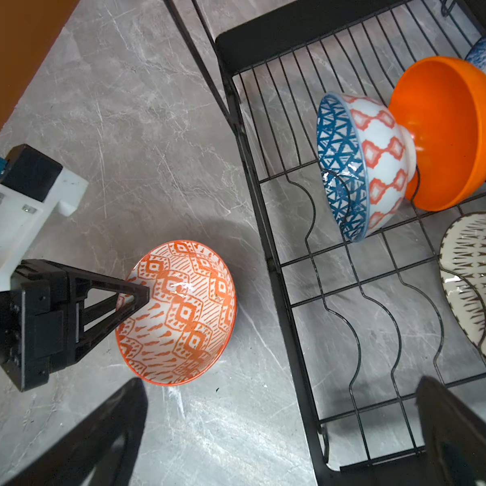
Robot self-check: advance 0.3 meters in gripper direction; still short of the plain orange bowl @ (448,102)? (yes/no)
no
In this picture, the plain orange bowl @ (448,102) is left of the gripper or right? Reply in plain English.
Relative to the gripper, the plain orange bowl @ (448,102) is on the right.
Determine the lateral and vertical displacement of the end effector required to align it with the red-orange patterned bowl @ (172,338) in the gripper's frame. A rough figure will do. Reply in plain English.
The sideways and vertical offset from the gripper's axis to the red-orange patterned bowl @ (172,338) is 4 inches left and 5 inches down.
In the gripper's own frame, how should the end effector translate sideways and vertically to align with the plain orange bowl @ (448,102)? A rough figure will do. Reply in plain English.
In the gripper's frame, pointing the fingers straight at the plain orange bowl @ (448,102) calls for a shift of 5 inches right and 3 inches up.
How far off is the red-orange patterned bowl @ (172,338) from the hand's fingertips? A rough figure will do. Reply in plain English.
Measured at the fingertips, my distance to the red-orange patterned bowl @ (172,338) is 9 inches.
